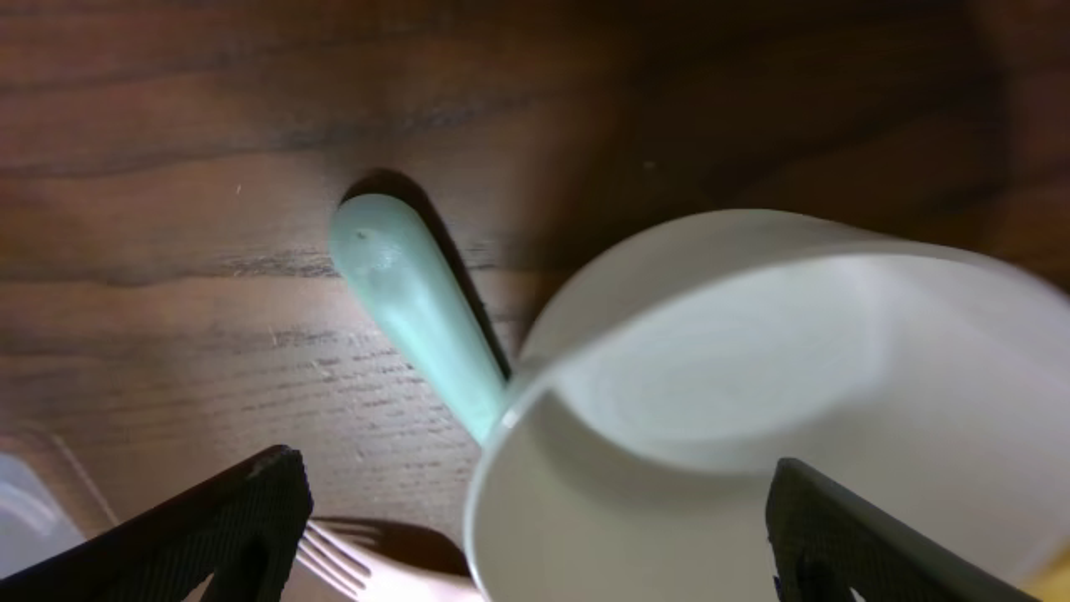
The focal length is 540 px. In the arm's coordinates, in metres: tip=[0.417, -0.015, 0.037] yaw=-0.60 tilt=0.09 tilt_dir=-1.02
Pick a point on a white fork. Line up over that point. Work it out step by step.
White fork: at (361, 574)
Where the gripper would land: (514, 350)
Error right in the picture: about -0.049 m
Error up in the picture: about -0.079 m
Picture right, in the arm's axes = (cos(yaw), sin(yaw)) = (cos(-0.60), sin(-0.60)) = (0.825, -0.565)
Picture up, in the arm's axes = (-sin(yaw), cos(yaw)) = (0.565, 0.825)
Move = error right * picture right + error up * picture up = -0.049 * (0.825, -0.565) + (-0.079) * (0.565, 0.825) = (-0.085, -0.037) m
Target = tip + move = (0.417, -0.015) + (-0.085, -0.037) = (0.332, -0.052) m
Distance to move = sqrt((-0.085)^2 + (-0.037)^2) = 0.093 m
Already lined up (within 0.02 m)? 0.093 >= 0.02, so no
